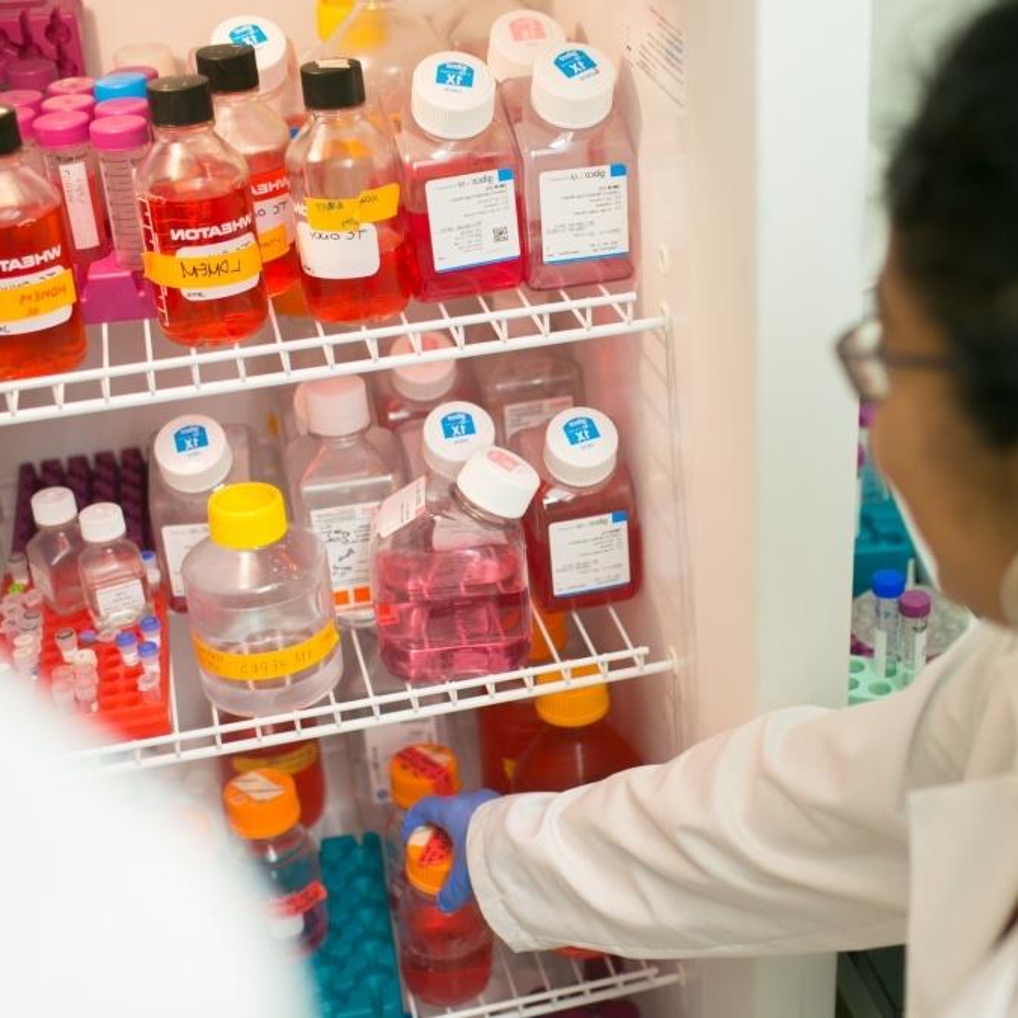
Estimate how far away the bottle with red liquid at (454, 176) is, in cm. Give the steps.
Edges: (449, 50), (470, 296)
Physical size ≈ 19.7 cm
Size in the image = √((470 - 449)² + (296 - 50)²) = 247 px
Focal length ≈ 1570 px
Depth = focal length · physical size / size in the image = 1570 · 19.7 / 247 = 125.2 cm
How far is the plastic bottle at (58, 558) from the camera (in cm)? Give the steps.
Edges: (54, 486), (58, 615)
Physical size ≈ 11.5 cm
Size in the image = √((58 - 54)² + (615 - 486)²) = 129 px
Depth = focal length · physical size / size in the image = 1570 · 11.5 / 129 = 140.0 cm
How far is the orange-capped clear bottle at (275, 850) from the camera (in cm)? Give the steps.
Edges: (247, 771), (312, 953)
Physical size ≈ 19.3 cm
Size in the image = √((312 - 247)² + (953 - 771)²) = 193 px
Depth = focal length · physical size / size in the image = 1570 · 19.3 / 193 = 157.0 cm
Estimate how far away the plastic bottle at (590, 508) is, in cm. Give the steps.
Edges: (572, 406), (590, 606)
Physical size ≈ 17.9 cm
Size in the image = √((590 - 572)² + (606 - 406)²) = 201 px
Depth = focal length · physical size / size in the image = 1570 · 17.9 / 201 = 139.8 cm
